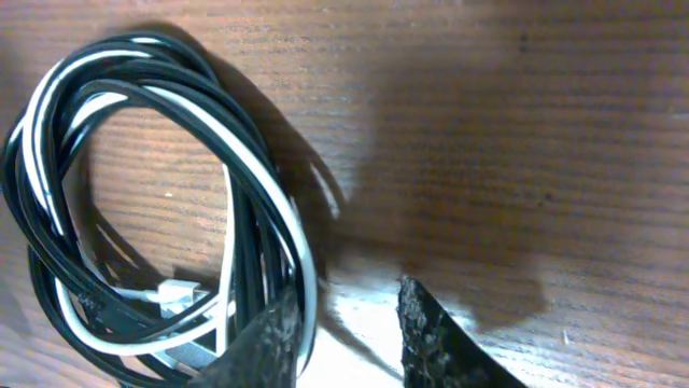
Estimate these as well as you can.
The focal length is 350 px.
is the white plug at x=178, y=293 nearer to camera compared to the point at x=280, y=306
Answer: no
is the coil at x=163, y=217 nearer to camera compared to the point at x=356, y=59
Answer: no
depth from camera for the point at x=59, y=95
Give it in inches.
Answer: 4.5 inches or so.
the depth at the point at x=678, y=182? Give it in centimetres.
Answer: Looks like 7.9 centimetres.
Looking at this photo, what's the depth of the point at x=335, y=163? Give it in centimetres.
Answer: I'd say 10.2 centimetres.
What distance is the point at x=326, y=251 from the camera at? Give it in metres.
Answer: Roughly 0.108 metres.
